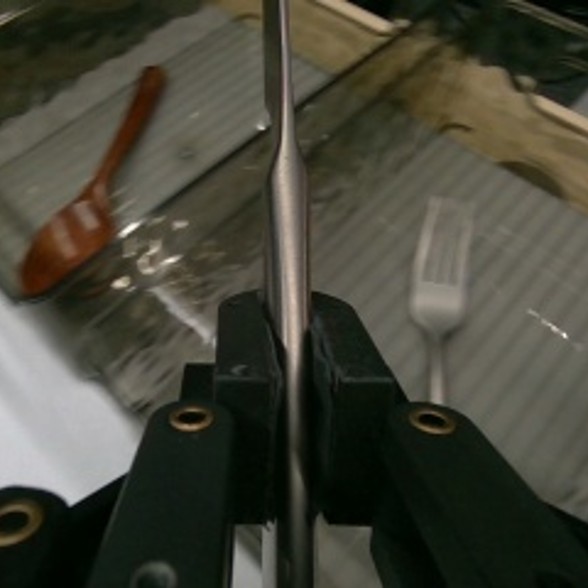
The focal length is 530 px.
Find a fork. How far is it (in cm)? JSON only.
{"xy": [439, 278], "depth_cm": 25.6}
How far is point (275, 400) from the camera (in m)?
0.077
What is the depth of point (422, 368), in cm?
23.5
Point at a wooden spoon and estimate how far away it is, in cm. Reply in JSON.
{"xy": [84, 214], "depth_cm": 26.7}
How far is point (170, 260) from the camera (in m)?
0.216
